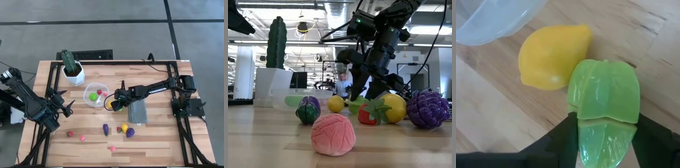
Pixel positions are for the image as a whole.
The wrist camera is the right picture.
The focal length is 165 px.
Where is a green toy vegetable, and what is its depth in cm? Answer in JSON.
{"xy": [603, 106], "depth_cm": 8.8}
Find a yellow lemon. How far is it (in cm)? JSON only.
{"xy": [553, 55], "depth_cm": 10.2}
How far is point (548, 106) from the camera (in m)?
0.155
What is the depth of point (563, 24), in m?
0.138
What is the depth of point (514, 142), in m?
0.178
